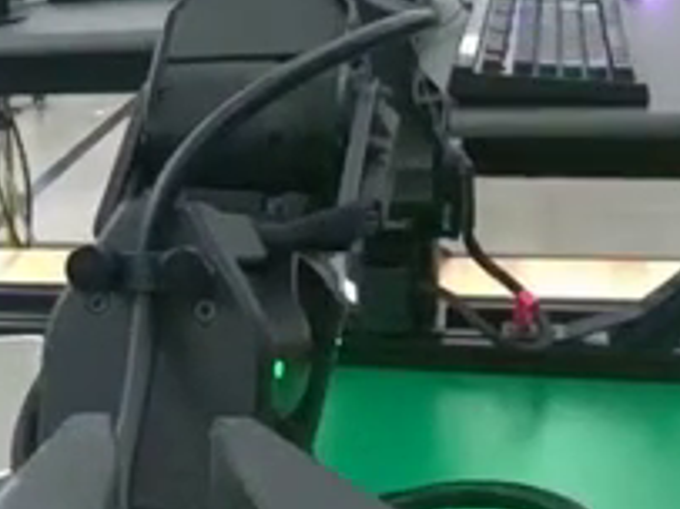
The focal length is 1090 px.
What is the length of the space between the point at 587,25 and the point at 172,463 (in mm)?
959

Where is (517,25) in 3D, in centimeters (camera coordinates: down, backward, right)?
(-22.4, -114.2, 16.3)

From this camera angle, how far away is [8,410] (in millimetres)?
562

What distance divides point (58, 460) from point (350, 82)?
261 millimetres

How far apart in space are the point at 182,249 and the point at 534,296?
50.5 cm

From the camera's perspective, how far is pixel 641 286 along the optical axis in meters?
0.770

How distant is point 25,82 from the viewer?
1055 mm

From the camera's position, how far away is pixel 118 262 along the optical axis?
27.1 centimetres

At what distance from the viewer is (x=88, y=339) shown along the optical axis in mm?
268

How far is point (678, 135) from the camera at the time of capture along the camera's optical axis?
95.8 centimetres

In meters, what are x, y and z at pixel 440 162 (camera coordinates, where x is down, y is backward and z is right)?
(-0.053, -0.665, 0.053)

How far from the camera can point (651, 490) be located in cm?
58.0

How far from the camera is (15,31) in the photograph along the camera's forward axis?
1.054 meters

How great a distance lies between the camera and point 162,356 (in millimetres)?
267

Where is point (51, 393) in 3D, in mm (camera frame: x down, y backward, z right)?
(35, -266, -73)
